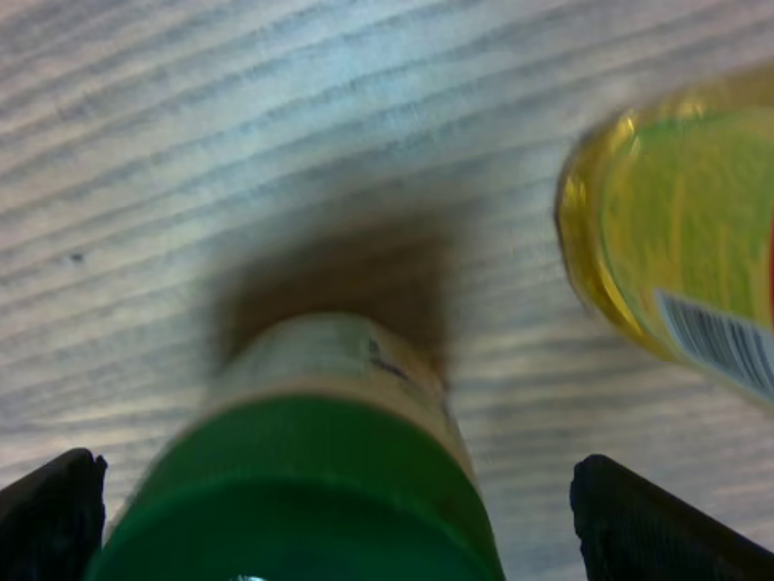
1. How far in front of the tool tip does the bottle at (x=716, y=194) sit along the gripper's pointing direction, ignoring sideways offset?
1.0 cm.
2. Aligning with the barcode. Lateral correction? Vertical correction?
Right 6.0 cm, then up 2.9 cm.
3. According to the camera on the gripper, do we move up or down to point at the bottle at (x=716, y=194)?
Up.
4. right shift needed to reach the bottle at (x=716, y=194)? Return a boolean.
True
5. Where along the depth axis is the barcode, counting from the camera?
8.3 cm.
